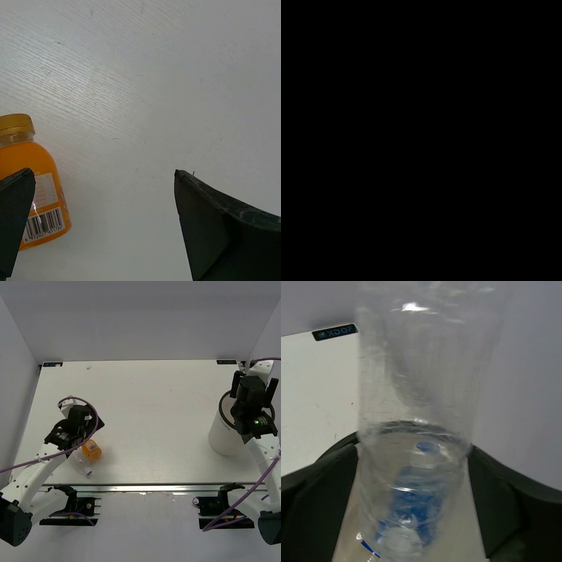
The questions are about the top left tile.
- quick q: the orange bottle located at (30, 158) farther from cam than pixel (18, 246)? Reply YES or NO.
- YES
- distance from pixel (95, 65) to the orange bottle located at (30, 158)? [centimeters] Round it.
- About 13 cm
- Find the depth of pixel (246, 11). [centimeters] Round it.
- About 38 cm
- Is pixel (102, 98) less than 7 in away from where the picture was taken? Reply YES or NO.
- NO
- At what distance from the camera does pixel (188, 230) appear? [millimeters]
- About 121 mm
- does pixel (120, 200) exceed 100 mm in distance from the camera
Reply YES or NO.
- YES
